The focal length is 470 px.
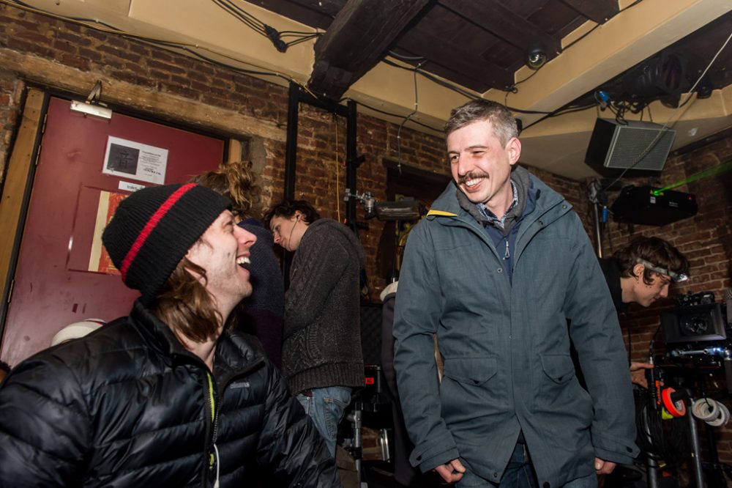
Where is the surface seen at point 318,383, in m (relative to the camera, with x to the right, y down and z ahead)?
(-0.23, 0.69, 2.34)

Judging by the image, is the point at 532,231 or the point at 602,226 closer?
the point at 532,231

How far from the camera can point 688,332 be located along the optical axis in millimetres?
3438

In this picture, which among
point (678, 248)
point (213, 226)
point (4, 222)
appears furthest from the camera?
point (678, 248)

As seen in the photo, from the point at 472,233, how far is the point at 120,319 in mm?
1196

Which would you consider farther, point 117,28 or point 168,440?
point 117,28

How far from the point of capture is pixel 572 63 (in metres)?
4.48

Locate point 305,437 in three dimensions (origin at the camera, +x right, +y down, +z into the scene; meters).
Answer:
(-0.19, 0.61, 1.49)

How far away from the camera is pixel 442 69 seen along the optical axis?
500 cm

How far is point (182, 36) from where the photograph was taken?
3789 millimetres

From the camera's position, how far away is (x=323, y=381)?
7.72 ft

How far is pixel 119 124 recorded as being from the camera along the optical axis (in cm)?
371

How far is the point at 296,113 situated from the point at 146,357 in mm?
3511

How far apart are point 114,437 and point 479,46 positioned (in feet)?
15.2

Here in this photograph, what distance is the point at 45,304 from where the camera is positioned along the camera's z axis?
320 cm

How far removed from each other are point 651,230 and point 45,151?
657 centimetres

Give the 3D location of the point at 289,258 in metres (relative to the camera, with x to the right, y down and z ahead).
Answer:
(-0.66, 0.12, 4.06)

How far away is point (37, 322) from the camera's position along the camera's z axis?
10.4 ft

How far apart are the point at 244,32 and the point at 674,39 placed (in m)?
3.59

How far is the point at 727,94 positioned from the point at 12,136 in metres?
6.65

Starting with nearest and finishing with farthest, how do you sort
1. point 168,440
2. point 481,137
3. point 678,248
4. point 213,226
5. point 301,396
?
point 168,440
point 213,226
point 481,137
point 301,396
point 678,248

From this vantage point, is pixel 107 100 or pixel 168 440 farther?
pixel 107 100

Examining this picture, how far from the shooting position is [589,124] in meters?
5.39
